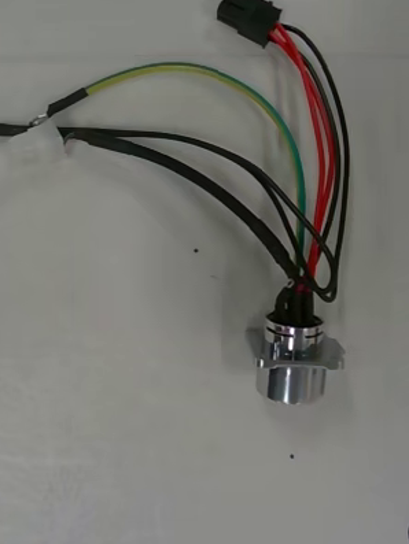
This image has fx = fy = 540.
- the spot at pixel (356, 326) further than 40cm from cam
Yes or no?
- No.
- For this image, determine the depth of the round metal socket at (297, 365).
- 19.7cm.
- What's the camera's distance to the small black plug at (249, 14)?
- 21.8cm.
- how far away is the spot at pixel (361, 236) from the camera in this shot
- 22.3cm.
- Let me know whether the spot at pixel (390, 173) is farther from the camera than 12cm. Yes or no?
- Yes.
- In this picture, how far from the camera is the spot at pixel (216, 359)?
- 21.9cm.
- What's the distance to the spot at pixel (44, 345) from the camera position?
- 21.8cm.
